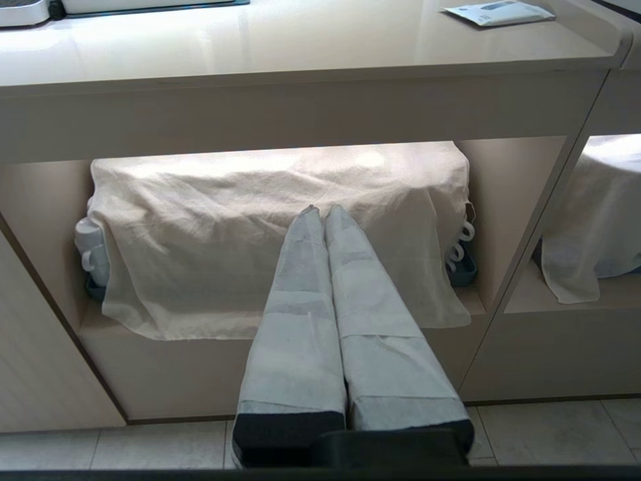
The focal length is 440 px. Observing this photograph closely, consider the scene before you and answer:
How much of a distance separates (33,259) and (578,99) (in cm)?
82.1

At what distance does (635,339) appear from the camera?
98.7cm

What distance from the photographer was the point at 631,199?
83.1 cm

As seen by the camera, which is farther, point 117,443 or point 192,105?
point 117,443

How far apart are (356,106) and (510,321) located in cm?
59.1

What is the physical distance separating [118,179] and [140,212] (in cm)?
9.2

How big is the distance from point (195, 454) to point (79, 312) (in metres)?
0.476

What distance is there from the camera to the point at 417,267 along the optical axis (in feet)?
2.734

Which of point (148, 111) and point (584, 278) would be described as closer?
point (148, 111)

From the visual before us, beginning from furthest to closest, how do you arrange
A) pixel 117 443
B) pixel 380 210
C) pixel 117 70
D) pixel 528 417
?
pixel 528 417 → pixel 117 443 → pixel 380 210 → pixel 117 70

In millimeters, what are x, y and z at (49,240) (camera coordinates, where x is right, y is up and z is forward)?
(-472, 0, 714)

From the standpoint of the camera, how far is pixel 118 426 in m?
1.026

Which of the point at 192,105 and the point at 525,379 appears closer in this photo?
the point at 192,105

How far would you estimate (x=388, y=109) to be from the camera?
547mm

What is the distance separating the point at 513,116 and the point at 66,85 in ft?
1.803

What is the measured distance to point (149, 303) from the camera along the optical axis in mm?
822

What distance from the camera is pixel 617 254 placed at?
895mm

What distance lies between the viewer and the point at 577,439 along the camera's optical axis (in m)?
1.108

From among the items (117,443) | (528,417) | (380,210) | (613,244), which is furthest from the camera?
(528,417)

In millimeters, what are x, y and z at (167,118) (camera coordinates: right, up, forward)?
(-189, 151, 521)

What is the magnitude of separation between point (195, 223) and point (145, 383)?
402 millimetres

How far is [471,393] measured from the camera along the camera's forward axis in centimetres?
109.3

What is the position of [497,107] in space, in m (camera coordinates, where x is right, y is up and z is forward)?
(0.222, 0.167, 0.564)
